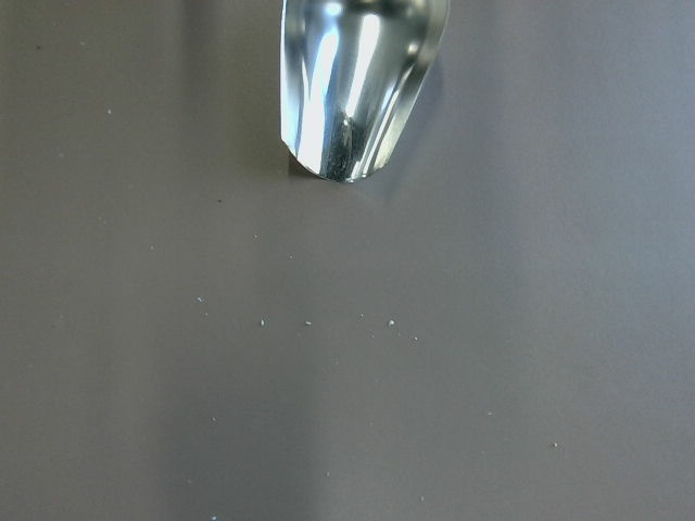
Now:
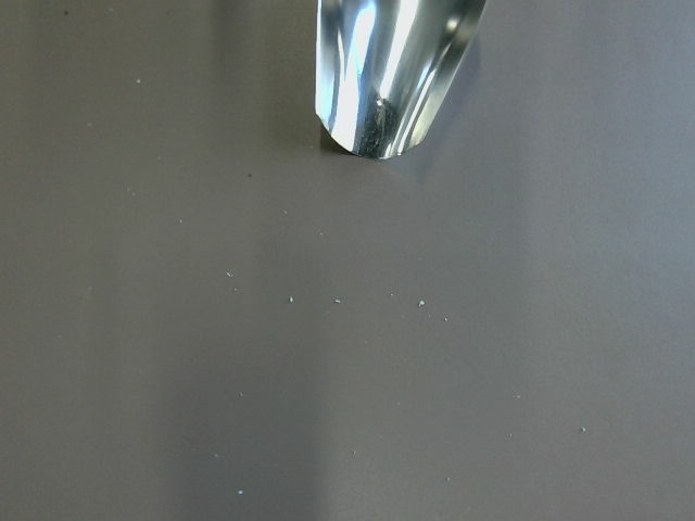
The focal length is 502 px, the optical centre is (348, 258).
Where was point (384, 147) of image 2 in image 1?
[351, 170]
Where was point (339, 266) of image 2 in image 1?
[309, 288]
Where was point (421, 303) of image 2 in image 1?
[391, 322]
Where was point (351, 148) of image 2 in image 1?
[318, 172]
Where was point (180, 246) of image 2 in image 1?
[152, 273]
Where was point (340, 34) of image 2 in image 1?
[304, 61]
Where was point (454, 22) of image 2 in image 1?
[415, 46]
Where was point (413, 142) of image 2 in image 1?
[377, 165]
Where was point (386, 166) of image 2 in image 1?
[352, 188]
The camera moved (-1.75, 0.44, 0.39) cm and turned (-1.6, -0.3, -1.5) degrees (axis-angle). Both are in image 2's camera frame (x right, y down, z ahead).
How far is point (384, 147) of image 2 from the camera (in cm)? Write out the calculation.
Same point in image 1: (351, 170)
Lens distortion: small
Without the rotation = (351, 170) rotated by (1.6, 0.3, 1.5) degrees = (356, 156)
Shift in x = 356 - 384 = -28 px
Pixels from centre = 356 - 348 = 8 px
Depth = (focal length × move right - pixels from centre × move ahead) / shift = (502 × (-1.75) - 8 × 0.39) / (-28) = (-878.5 - 3.12) / (-28) = -881.62 / (-28) = 31.5 cm
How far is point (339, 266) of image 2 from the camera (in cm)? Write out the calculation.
Same point in image 1: (309, 288)
Lens distortion: small
Without the rotation = (309, 288) rotated by (1.6, 0.3, 1.5) degrees = (311, 273)
Shift in x = 311 - 339 = -28 px
Pixels from centre = 311 - 348 = -37 px
Depth = (focal length × move right - pixels from centre × move ahead) / shift = (502 × (-1.75) - (-37) × 0.39) / (-28) = (-878.5 - (-14.43)) / (-28) = -864.07 / (-28) = 30.9 cm
